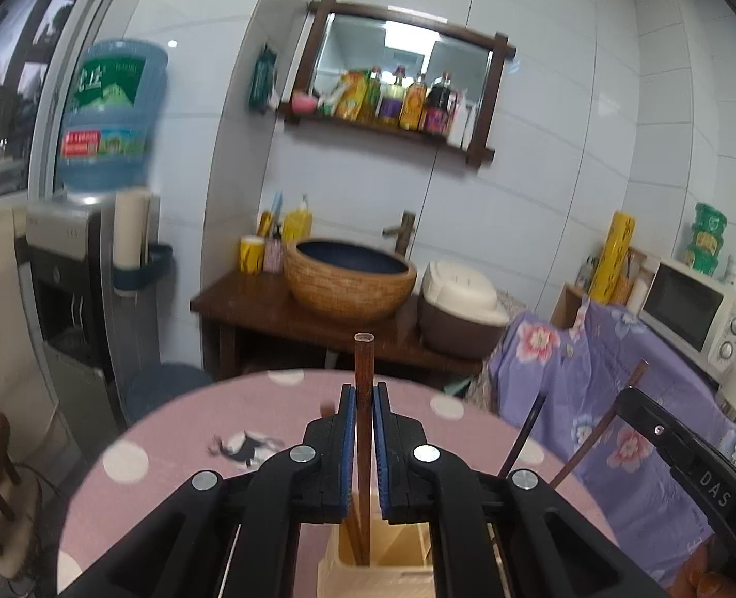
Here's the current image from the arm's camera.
Prompt: Nearer to camera: point (609, 302), or point (529, 270)?
Response: point (609, 302)

Prompt: I'd like the distance from the camera to the cream holder at (377, 580). (Unit: centimeters) A rough figure will do. Just the number.
Response: 16

Prompt: Relative to the camera, is point (502, 489) nearer than point (123, 194)? True or false?
Response: true

Prompt: Order point (374, 87) and point (614, 432) by distance to the camera: which is closest?
Response: point (614, 432)

Prompt: How far is it from point (614, 432) over to the cream holder at (377, 580), in centimeters? A rough figure will do. Just the number.
Response: 89

Prompt: What depth would a depth sensor at the camera report for point (474, 410), in centimeters? A rough figure will do. Just the number.
Response: 59

Prompt: Estimate, in the real 3D scene, the distance from point (502, 489) to point (474, 410). (Unit: centimeters) A rough figure will do. Just the number.
Response: 58

